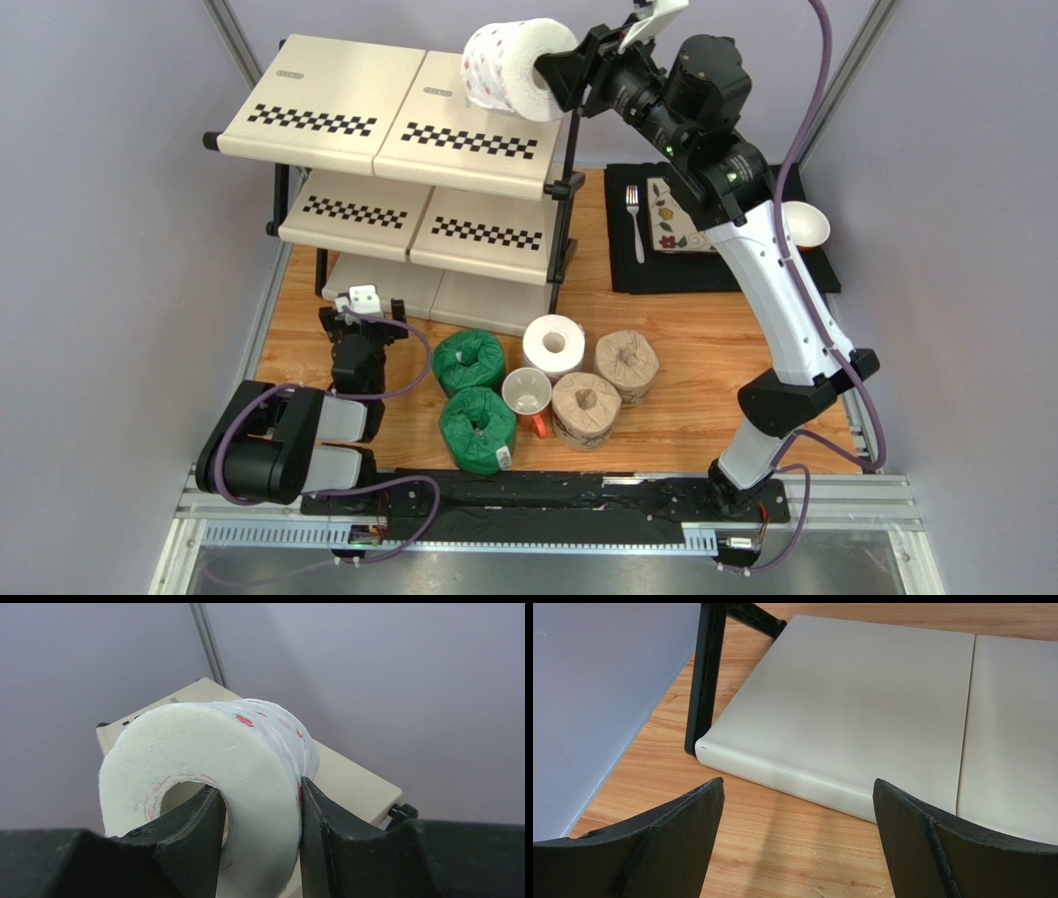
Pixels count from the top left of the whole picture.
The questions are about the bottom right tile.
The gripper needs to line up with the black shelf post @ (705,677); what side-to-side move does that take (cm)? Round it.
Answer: left: 9
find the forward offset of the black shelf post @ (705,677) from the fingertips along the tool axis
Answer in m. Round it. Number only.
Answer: 0.12
